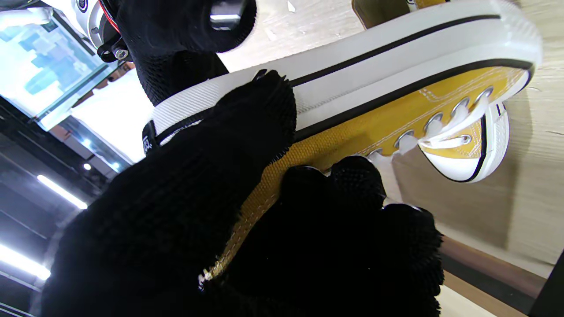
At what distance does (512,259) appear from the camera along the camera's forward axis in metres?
0.362

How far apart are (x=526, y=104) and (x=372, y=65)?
19.4cm

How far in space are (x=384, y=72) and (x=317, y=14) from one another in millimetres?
240

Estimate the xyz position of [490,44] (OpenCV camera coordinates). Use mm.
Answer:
(119, -69, 131)

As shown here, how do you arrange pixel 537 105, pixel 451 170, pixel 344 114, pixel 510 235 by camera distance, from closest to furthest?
pixel 344 114, pixel 537 105, pixel 451 170, pixel 510 235

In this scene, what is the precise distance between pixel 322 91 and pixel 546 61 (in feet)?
0.642

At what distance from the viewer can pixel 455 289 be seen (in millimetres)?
389

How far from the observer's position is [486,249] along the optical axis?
0.395 metres

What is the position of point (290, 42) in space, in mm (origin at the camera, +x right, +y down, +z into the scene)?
(24, -203, 386)

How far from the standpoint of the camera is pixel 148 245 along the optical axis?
0.053 metres

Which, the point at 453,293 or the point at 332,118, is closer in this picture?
the point at 332,118

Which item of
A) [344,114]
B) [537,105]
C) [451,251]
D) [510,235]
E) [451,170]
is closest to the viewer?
[344,114]

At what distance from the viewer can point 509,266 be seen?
0.372m

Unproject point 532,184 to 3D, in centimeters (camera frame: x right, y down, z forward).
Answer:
(27.9, 1.7, 25.7)

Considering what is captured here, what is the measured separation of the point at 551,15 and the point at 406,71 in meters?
0.140

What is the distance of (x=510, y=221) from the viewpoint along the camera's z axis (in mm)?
315

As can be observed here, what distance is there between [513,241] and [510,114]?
0.732ft

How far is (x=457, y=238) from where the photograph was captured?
0.437 m

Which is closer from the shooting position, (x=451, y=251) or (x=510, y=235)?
(x=510, y=235)

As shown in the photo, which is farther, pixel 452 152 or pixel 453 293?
pixel 453 293

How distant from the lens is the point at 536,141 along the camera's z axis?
22.5 cm

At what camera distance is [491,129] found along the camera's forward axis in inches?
8.27

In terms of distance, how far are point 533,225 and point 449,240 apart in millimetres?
172
